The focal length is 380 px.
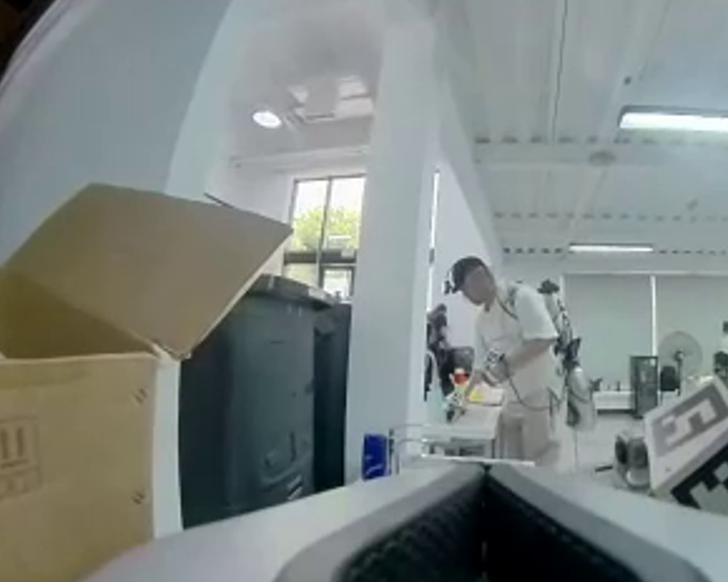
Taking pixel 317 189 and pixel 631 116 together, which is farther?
pixel 317 189

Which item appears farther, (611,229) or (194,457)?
(611,229)

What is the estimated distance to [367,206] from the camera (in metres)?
1.543

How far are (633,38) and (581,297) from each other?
3110 mm

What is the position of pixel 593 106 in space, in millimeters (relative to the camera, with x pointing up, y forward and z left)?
(1432, 2320, -1659)

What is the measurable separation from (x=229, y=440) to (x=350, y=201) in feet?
13.384

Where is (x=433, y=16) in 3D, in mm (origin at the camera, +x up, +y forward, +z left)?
(1354, 1605, -266)

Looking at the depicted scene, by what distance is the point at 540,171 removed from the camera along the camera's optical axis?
3.178 meters

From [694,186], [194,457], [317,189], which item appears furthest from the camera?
[317,189]

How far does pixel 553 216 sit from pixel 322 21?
299.9 cm

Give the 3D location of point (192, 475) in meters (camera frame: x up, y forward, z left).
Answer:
(-0.444, 0.899, 0.439)

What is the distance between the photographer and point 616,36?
162.7 centimetres

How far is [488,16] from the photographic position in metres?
1.766

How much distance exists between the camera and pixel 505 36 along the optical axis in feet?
6.173

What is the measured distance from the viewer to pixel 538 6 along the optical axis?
1.600 metres

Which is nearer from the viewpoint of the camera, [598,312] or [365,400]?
[365,400]

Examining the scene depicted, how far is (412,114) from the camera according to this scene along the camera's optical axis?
1.545 metres

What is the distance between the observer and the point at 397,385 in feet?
4.518

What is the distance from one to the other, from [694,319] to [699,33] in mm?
3309

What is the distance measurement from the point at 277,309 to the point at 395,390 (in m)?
0.539

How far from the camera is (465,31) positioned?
189.7cm

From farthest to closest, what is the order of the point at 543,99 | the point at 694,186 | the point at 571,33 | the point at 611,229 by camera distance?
the point at 611,229 → the point at 694,186 → the point at 543,99 → the point at 571,33

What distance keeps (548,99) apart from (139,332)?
2879mm
